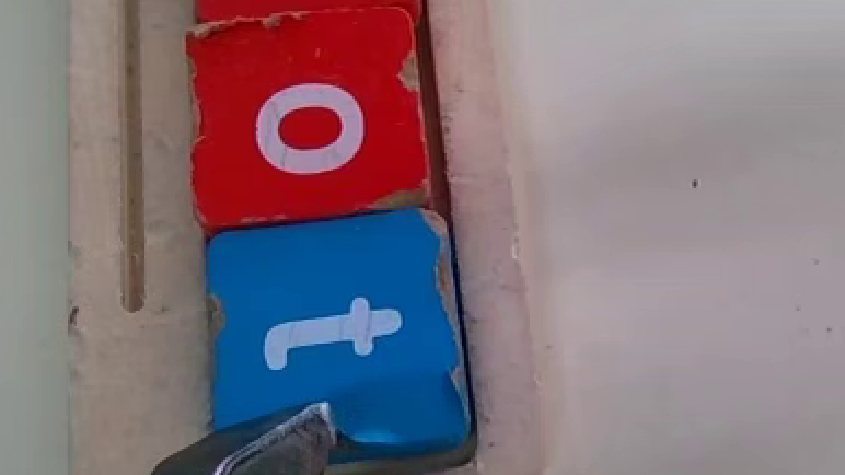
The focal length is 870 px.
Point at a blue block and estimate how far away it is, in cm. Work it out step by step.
Location: (338, 309)
Opposite edges: (215, 355), (457, 327)
Size in pixels = √((457 - 215)² + (355 - 327)²) = 244 px
Actual size ≈ 3.0 cm
Depth = focal length · actual size / size in pixels = 870 · 3.0 / 244 = 10.7 cm
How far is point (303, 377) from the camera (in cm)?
10.7
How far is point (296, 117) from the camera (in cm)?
11.7
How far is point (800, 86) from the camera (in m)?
0.137
